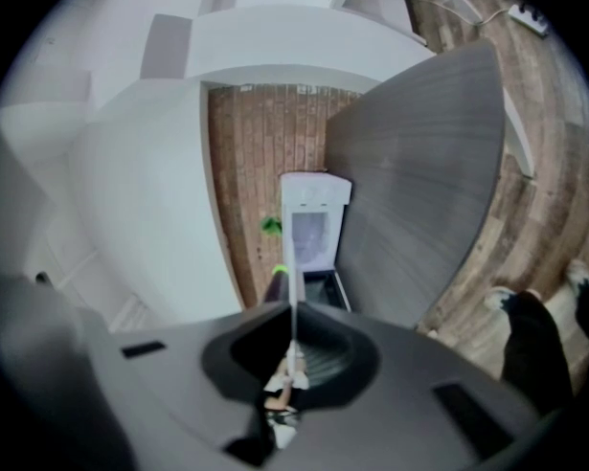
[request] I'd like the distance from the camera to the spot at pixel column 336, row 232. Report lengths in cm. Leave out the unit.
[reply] 59.1
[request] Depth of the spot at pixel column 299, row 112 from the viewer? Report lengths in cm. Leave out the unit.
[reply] 64.2
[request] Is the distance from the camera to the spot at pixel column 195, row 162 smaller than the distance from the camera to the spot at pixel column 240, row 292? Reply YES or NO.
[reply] YES.
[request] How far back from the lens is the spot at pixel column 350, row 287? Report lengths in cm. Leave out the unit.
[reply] 52.9
